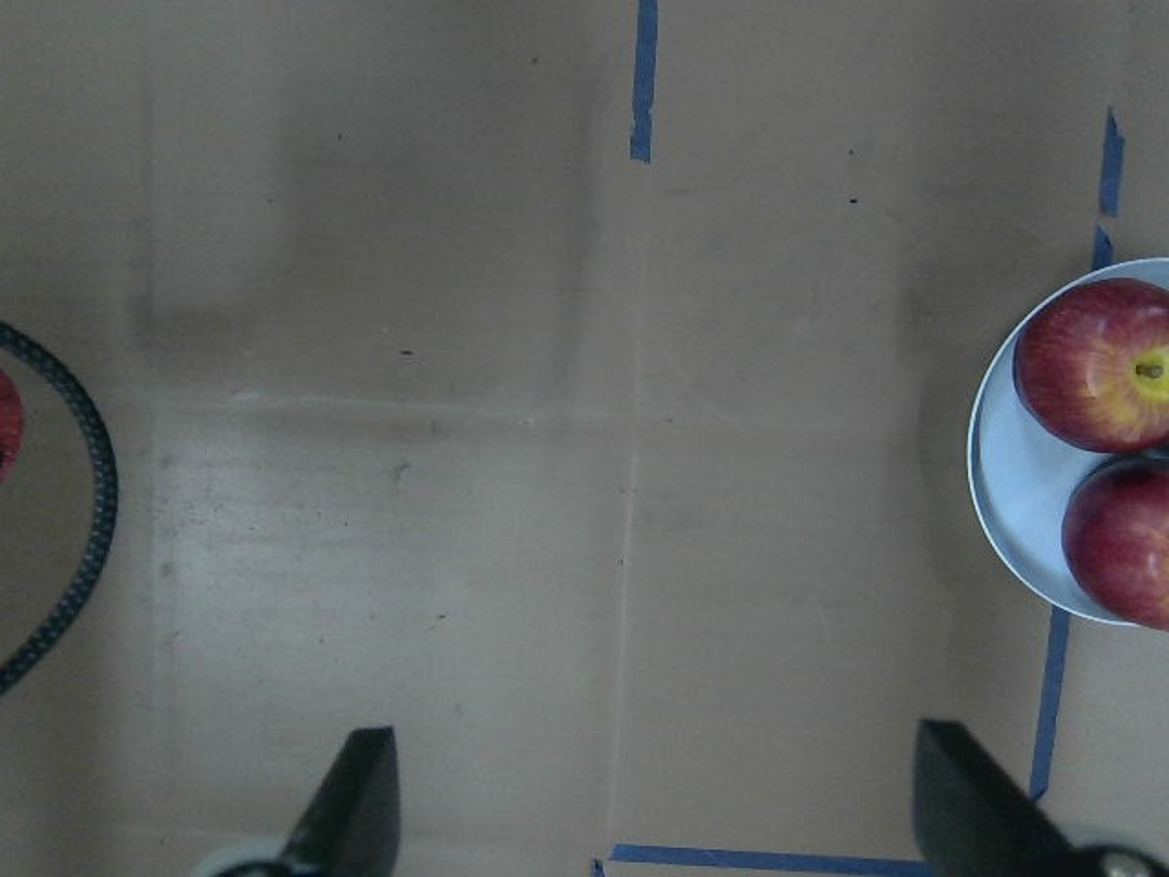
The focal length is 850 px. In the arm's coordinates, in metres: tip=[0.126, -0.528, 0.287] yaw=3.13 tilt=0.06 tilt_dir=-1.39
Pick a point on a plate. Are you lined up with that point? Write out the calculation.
Plate: pixel (1025, 474)
Going straight down, the gripper lands at: (622, 524)
Gap right in the image ≈ 0.205 m
Gap up in the image ≈ 0.023 m
Image right, in the arm's axes = (cos(yaw), sin(yaw)) = (cos(3.13), sin(3.13)) = (-1.000, 0.012)
Image up, in the arm's axes = (-sin(yaw), cos(yaw)) = (-0.012, -1.000)
Move = gap right × image right + gap up × image up = 0.205 × (-1.000, 0.012) + 0.023 × (-0.012, -1.000) = (-0.205, -0.021) m
New position = tip + move = (0.126, -0.528) + (-0.205, -0.021) = (-0.079, -0.549) m
Distance to move = √((-0.205)² + (-0.021)²) = 0.206 m
Lined up (within 0.02 m)? 0.206 ≥ 0.02, so no
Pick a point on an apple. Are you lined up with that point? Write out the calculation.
Apple: pixel (1093, 348)
Going straight down, the gripper lands at: (622, 524)
Gap right in the image ≈ 0.201 m
Gap up in the image ≈ 0.083 m
Image right, in the arm's axes = (cos(yaw), sin(yaw)) = (cos(3.13), sin(3.13)) = (-1.000, 0.012)
Image up, in the arm's axes = (-sin(yaw), cos(yaw)) = (-0.012, -1.000)
Move = gap right × image right + gap up × image up = 0.201 × (-1.000, 0.012) + 0.083 × (-0.012, -1.000) = (-0.202, -0.081) m
New position = tip + move = (0.126, -0.528) + (-0.202, -0.081) = (-0.076, -0.609) m
Distance to move = √((-0.202)² + (-0.081)²) = 0.218 m
Lined up (within 0.02 m)? 0.218 ≥ 0.02, so no
